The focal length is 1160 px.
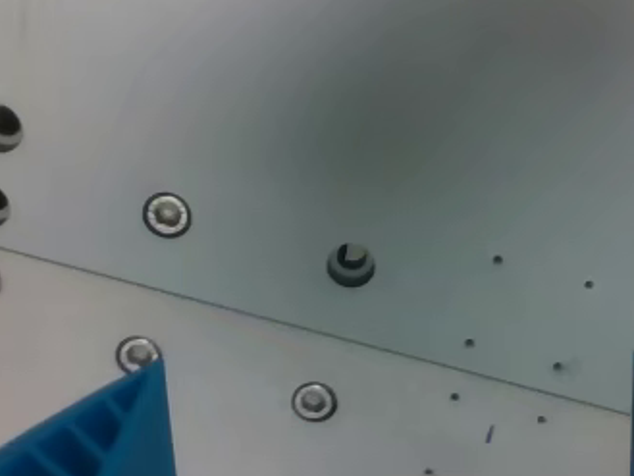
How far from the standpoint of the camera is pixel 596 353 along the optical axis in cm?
42.6

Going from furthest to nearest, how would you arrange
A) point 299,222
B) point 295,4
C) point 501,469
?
1. point 501,469
2. point 299,222
3. point 295,4

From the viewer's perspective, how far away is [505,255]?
0.416 m

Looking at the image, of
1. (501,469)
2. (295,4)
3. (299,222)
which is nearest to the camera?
(295,4)

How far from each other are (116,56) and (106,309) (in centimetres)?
9.3

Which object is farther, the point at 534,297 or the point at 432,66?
the point at 534,297

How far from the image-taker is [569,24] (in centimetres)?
38.7

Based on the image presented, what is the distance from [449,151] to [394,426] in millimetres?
110

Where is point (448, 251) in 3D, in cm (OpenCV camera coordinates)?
(4.7, 0.5, 41.6)

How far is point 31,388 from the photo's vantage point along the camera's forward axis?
17.58 inches

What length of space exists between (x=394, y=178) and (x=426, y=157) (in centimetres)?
1.4

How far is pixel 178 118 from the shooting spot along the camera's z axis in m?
0.407

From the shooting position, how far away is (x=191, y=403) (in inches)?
17.46

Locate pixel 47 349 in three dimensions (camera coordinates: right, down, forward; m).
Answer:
(-0.100, 0.042, 0.440)

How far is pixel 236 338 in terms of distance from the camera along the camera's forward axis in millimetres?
433

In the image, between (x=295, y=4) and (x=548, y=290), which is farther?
(x=548, y=290)

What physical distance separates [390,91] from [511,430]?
0.139m

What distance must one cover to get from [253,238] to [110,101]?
0.067m

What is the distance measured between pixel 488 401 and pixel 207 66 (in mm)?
161

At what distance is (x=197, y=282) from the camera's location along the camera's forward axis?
0.427 m

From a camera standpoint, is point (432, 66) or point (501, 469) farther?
point (501, 469)

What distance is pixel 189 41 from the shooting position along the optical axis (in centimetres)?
39.8

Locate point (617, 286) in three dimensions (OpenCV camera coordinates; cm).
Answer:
(10.9, 1.7, 41.7)
